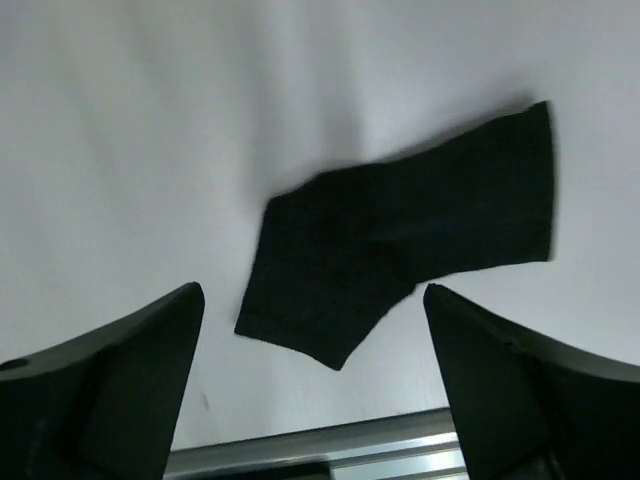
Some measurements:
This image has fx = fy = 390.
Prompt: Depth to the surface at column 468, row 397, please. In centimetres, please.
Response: 10.9 cm, roughly.

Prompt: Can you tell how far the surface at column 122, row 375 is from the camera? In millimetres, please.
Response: Depth: 87 mm.

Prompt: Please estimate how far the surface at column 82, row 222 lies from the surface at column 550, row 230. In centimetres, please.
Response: About 28.1 cm, straight-line.

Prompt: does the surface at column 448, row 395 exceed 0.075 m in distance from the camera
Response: Yep.

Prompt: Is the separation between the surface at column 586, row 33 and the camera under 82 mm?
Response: Nope.

